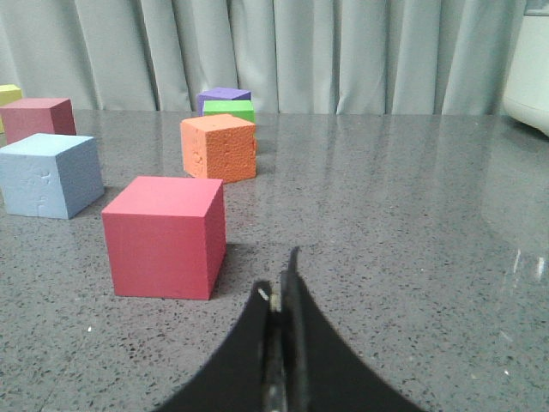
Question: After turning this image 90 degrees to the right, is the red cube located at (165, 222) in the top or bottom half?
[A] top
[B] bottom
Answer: [A] top

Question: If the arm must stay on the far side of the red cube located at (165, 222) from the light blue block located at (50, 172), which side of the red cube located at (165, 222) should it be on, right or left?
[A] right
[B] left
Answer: [A] right

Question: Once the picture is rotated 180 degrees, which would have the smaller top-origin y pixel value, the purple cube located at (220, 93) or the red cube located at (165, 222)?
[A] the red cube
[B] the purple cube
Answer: [A] the red cube

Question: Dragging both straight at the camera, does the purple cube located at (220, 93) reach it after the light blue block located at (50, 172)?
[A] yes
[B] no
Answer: [A] yes

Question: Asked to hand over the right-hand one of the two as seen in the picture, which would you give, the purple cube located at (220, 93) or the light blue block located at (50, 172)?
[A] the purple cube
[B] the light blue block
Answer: [A] the purple cube

